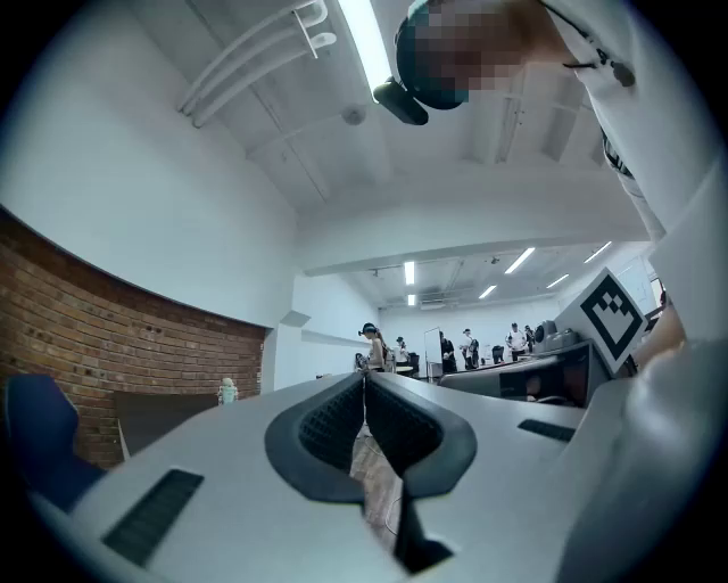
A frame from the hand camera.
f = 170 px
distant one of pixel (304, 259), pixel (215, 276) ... pixel (304, 259)
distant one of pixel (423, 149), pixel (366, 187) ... pixel (366, 187)
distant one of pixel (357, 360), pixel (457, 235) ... pixel (357, 360)
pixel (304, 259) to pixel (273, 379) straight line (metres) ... 1.60
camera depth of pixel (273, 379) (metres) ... 1.58
